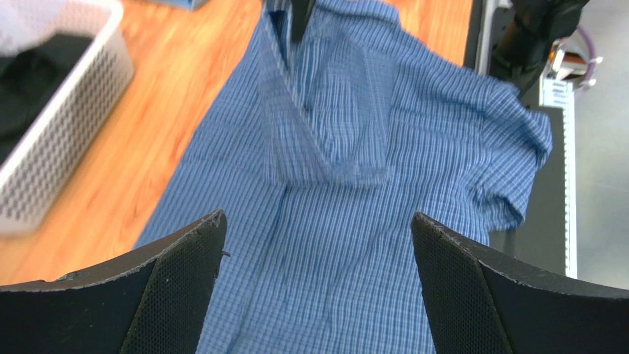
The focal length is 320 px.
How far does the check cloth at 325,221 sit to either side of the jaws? right by 0.007 metres
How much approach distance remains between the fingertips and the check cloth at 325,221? 0.133 metres
